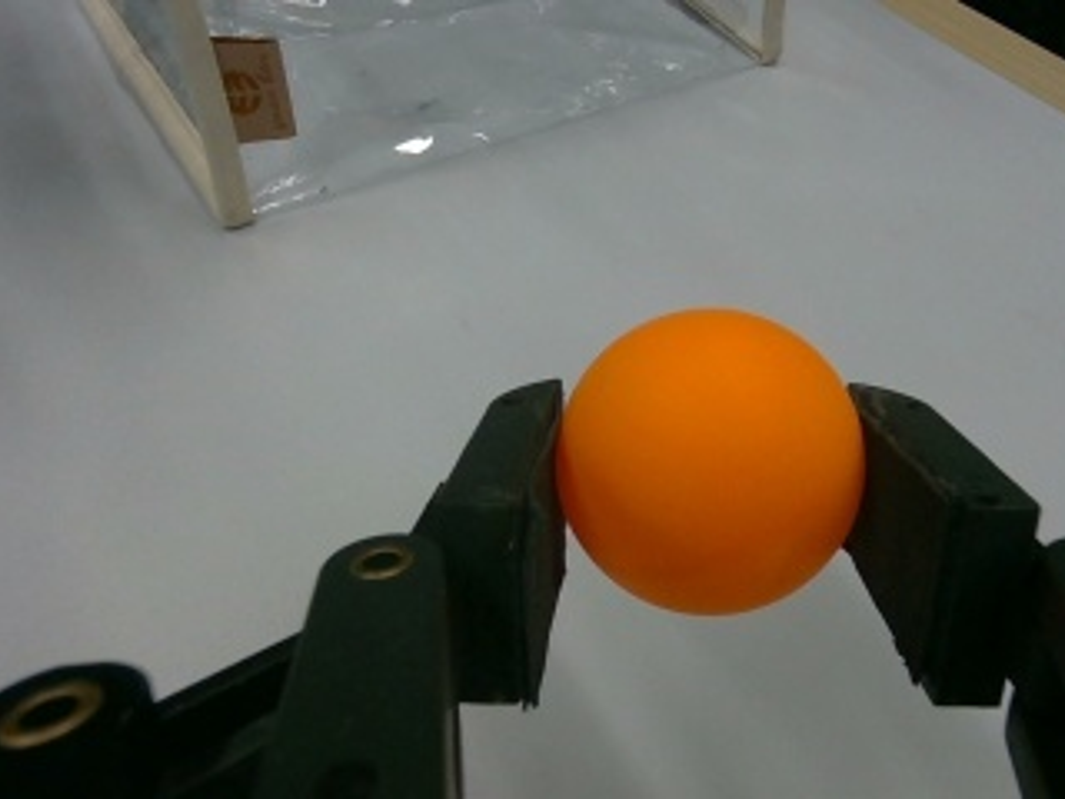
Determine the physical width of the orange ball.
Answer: Best guess: 36 millimetres.
